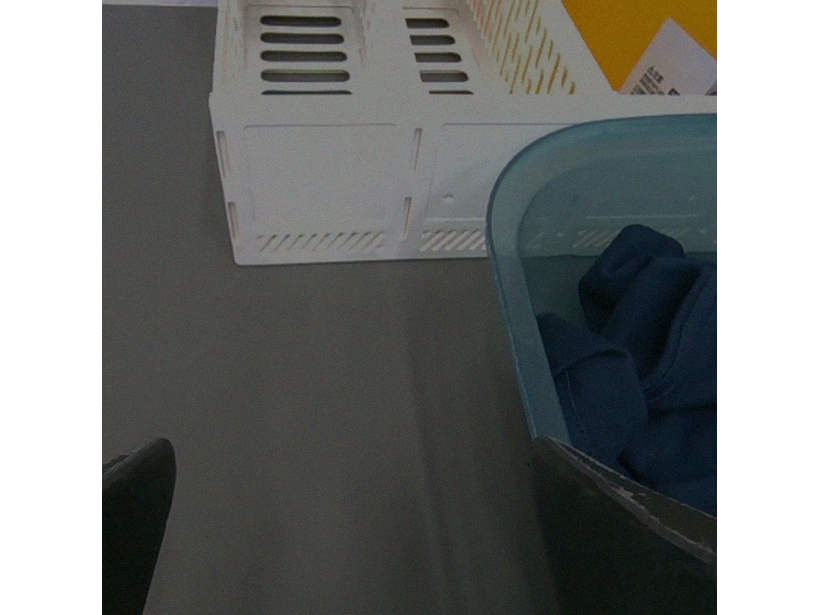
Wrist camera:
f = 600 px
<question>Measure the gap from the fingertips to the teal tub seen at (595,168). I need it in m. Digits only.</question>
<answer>0.184</answer>
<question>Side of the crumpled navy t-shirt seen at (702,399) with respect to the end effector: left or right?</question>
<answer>right</answer>
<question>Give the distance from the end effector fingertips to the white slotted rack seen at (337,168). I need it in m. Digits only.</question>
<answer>0.152</answer>
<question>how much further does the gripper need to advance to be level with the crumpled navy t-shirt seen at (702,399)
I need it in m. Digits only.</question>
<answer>0.047</answer>
